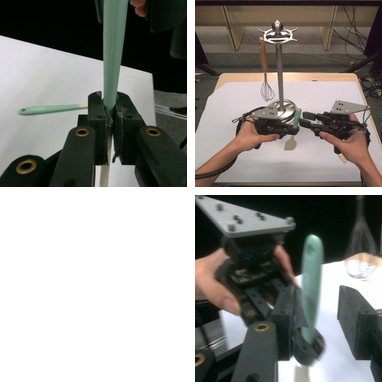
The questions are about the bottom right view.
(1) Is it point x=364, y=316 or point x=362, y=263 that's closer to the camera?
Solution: point x=364, y=316
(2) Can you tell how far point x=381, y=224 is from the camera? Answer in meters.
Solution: 1.414
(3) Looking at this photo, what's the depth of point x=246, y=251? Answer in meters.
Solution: 0.170
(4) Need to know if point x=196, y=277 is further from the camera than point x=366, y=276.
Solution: Nope.
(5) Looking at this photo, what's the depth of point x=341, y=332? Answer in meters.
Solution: 0.356
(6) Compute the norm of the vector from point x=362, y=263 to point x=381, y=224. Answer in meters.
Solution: 1.132
